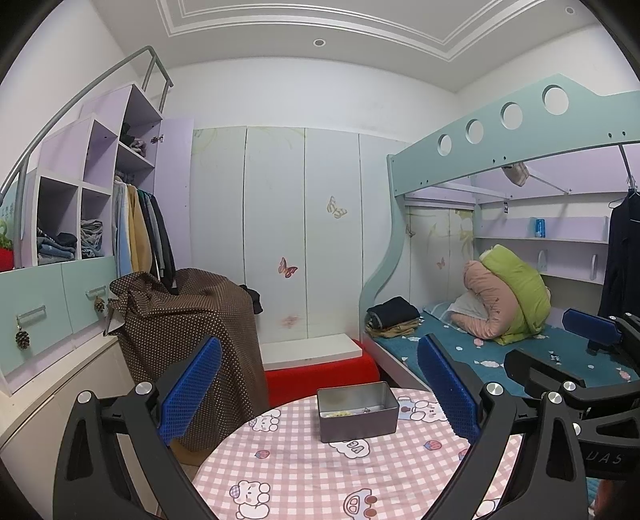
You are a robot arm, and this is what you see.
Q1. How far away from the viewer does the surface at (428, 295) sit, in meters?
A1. about 1.859m

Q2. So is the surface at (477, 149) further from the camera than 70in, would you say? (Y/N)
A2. N

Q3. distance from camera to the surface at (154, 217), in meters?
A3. about 1.120m

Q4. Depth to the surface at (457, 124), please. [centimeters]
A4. about 93.1cm

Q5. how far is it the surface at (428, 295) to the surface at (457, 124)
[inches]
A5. about 52.0in

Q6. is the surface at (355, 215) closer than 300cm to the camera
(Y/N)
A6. Y

